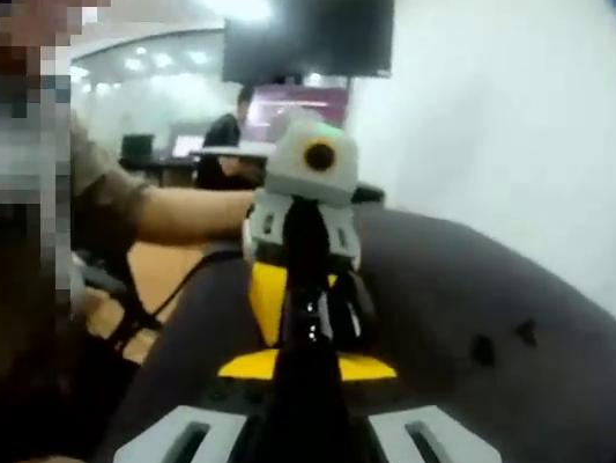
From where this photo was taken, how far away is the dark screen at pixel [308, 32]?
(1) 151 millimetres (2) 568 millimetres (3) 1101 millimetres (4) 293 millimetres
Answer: 2
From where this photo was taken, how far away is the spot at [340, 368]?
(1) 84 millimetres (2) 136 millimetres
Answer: 1
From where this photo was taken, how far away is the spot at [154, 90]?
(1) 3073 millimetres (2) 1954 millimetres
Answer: 2
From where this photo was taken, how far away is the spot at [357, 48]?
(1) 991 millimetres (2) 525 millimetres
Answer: 2
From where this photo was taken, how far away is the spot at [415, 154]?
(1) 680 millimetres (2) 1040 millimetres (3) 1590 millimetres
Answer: 2
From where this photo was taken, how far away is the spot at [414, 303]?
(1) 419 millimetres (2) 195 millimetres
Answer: 2
